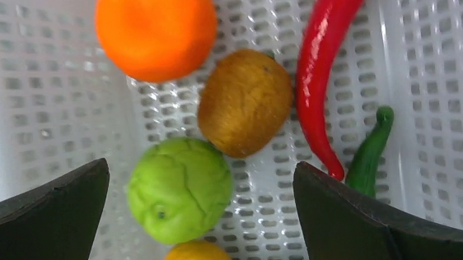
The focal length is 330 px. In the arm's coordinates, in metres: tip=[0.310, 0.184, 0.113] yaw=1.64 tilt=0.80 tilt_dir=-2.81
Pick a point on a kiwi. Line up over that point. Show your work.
Kiwi: at (246, 99)
Spot straight below the gripper: (223, 150)
Offset right in the image: about 0.014 m
Offset up in the image: about 0.031 m
Image right, in the arm's axes = (cos(yaw), sin(yaw)) = (cos(1.64), sin(1.64)) = (-0.069, 0.998)
Image up, in the arm's axes = (-sin(yaw), cos(yaw)) = (-0.998, -0.069)
Move = offset right * image right + offset up * image up = 0.014 * (-0.069, 0.998) + 0.031 * (-0.998, -0.069) = (-0.032, 0.012) m
Goal = tip + move = (0.310, 0.184) + (-0.032, 0.012) = (0.278, 0.196) m
Length of the move = sqrt((-0.032)^2 + 0.012^2) = 0.034 m
Lined up before moving (within 0.02 m)? 0.034 >= 0.02, so no
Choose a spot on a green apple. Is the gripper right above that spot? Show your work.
Green apple: at (180, 186)
Spot straight below the gripper: (223, 150)
Offset right in the image: about -0.021 m
Offset up in the image: about -0.019 m
Image right, in the arm's axes = (cos(yaw), sin(yaw)) = (cos(1.64), sin(1.64)) = (-0.069, 0.998)
Image up, in the arm's axes = (-sin(yaw), cos(yaw)) = (-0.998, -0.069)
Move = offset right * image right + offset up * image up = -0.021 * (-0.069, 0.998) + (-0.019) * (-0.998, -0.069) = (0.020, -0.020) m
Goal = tip + move = (0.310, 0.184) + (0.020, -0.020) = (0.330, 0.164) m
Length of the move = sqrt(0.020^2 + (-0.020)^2) = 0.028 m
Lined up (within 0.02 m)? 0.028 >= 0.02, so no
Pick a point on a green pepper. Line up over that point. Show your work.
Green pepper: at (360, 178)
Spot straight below the gripper: (223, 150)
Offset right in the image: about 0.083 m
Offset up in the image: about -0.018 m
Image right, in the arm's axes = (cos(yaw), sin(yaw)) = (cos(1.64), sin(1.64)) = (-0.069, 0.998)
Image up, in the arm's axes = (-sin(yaw), cos(yaw)) = (-0.998, -0.069)
Move = offset right * image right + offset up * image up = 0.083 * (-0.069, 0.998) + (-0.018) * (-0.998, -0.069) = (0.012, 0.084) m
Goal = tip + move = (0.310, 0.184) + (0.012, 0.084) = (0.322, 0.268) m
Length of the move = sqrt(0.012^2 + 0.084^2) = 0.085 m
Lined up before moving (within 0.02 m)? 0.085 >= 0.02, so no
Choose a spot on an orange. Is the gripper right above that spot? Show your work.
Orange: at (156, 23)
Spot straight below the gripper: (223, 150)
Offset right in the image: about -0.035 m
Offset up in the image: about 0.075 m
Image right, in the arm's axes = (cos(yaw), sin(yaw)) = (cos(1.64), sin(1.64)) = (-0.069, 0.998)
Image up, in the arm's axes = (-sin(yaw), cos(yaw)) = (-0.998, -0.069)
Move = offset right * image right + offset up * image up = -0.035 * (-0.069, 0.998) + 0.075 * (-0.998, -0.069) = (-0.072, -0.040) m
Goal = tip + move = (0.310, 0.184) + (-0.072, -0.040) = (0.238, 0.144) m
Length of the move = sqrt((-0.072)^2 + (-0.040)^2) = 0.082 m
Lined up (within 0.02 m)? 0.082 >= 0.02, so no
